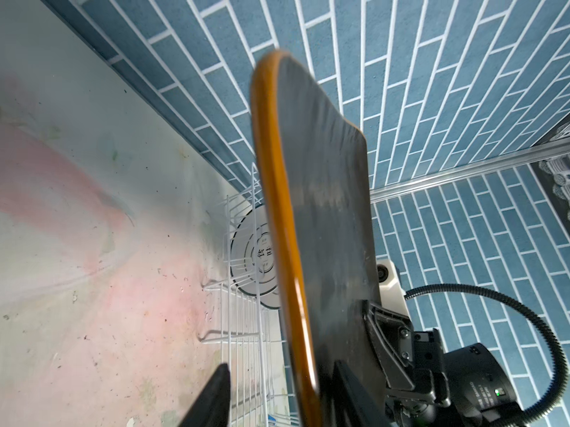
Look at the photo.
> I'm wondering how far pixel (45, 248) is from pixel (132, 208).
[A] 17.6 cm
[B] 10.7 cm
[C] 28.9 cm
[B]
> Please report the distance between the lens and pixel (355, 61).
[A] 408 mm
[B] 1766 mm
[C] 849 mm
[A]
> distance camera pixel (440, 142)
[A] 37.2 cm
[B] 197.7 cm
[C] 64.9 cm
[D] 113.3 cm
[C]
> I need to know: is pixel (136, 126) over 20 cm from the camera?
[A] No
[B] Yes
[B]
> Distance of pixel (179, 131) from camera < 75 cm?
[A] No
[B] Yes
[B]
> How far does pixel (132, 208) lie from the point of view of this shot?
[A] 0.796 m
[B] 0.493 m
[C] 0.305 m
[C]
